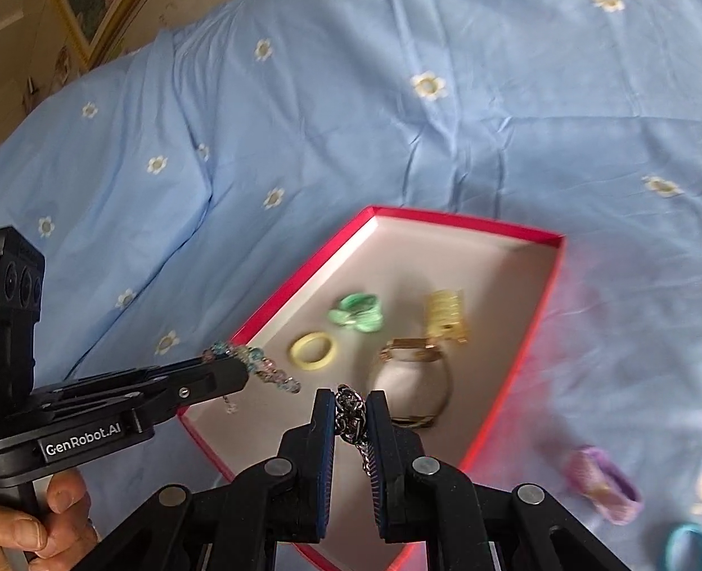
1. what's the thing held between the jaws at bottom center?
It's a silver-coloured metal chain, bunched up like a piece of jewellery.
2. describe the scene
Two black grippers hold pieces of jewellery over a red-rimmed white box of small accessories, on a light blue cloth with a daisy print.
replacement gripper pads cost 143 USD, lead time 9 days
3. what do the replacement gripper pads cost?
143 USD
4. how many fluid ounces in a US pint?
16 fluid ounces
5. how far away is the bedsheet at (452, 149) from the camera in this shot
Give it in m. No need to be exact. Leave out the unit.
0.43
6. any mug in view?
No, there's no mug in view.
7. How far back is the point at (266, 285) relative to the point at (452, 296), as seen by the camera (m)? No need to be exact. Leave out the unit.
0.17
